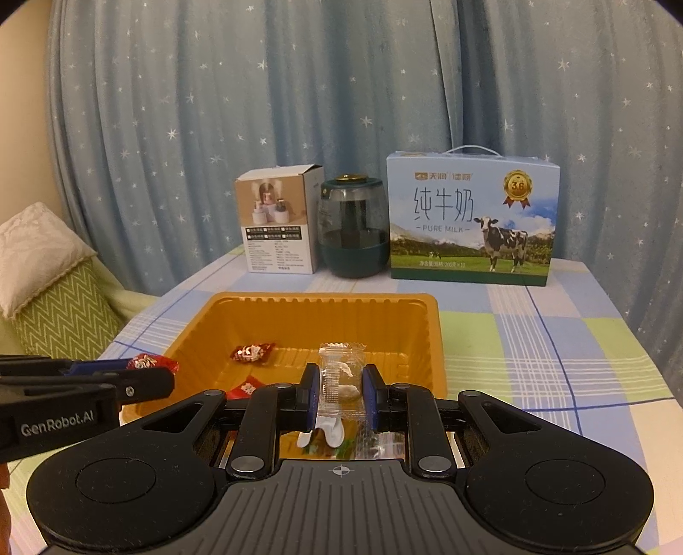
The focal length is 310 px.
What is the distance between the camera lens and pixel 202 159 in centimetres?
77.9

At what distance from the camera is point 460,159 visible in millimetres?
422

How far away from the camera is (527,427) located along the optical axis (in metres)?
0.067

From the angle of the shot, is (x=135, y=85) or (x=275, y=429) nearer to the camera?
(x=275, y=429)

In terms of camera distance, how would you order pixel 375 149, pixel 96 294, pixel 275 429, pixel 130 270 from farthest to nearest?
pixel 130 270
pixel 96 294
pixel 375 149
pixel 275 429

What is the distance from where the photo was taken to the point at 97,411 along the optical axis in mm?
91

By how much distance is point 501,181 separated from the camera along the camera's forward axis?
16.37 inches

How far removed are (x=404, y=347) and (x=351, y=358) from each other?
0.730 ft

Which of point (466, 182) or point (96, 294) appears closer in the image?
point (466, 182)

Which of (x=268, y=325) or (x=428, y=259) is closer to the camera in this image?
(x=268, y=325)

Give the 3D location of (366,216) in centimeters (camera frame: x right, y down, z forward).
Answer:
(4.0, -12.7, 50.1)

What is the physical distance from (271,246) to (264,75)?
0.437 metres

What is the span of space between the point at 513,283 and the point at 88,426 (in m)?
0.558

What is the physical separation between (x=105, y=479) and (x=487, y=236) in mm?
519

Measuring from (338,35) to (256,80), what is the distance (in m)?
0.224

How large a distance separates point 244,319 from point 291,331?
6.5cm

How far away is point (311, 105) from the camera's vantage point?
63.6 cm

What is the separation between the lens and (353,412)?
0.424ft

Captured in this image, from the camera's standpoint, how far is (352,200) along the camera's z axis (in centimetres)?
49.2

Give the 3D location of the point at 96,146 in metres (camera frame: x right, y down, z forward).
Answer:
(-0.949, -0.579, 0.865)

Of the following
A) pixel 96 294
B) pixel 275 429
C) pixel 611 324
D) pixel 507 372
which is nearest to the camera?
pixel 275 429

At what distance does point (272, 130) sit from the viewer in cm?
68.4

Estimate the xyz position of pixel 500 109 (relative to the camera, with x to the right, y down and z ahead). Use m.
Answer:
(0.313, -0.366, 0.492)
